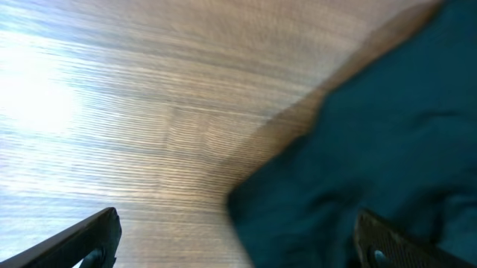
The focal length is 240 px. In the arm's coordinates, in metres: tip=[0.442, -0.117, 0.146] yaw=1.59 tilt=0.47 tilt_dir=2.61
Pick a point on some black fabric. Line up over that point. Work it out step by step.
Black fabric: pixel (383, 158)
Where the gripper would land: (198, 158)
Gap right in the picture ≈ 0.230 m
Gap up in the picture ≈ -0.007 m
Picture right, in the arm's axes = (cos(yaw), sin(yaw)) = (cos(1.59), sin(1.59)) = (-0.019, 1.000)
Picture up, in the arm's axes = (-sin(yaw), cos(yaw)) = (-1.000, -0.019)
Move = gap right × picture right + gap up × picture up = 0.230 × (-0.019, 1.000) + (-0.007) × (-1.000, -0.019) = (0.003, 0.230) m
New position = tip + move = (0.442, -0.117) + (0.003, 0.230) = (0.445, 0.113) m
Distance to move = √(0.003² + 0.230²) = 0.230 m
Lined up before moving (within 0.02 m)? 0.230 ≥ 0.02, so no
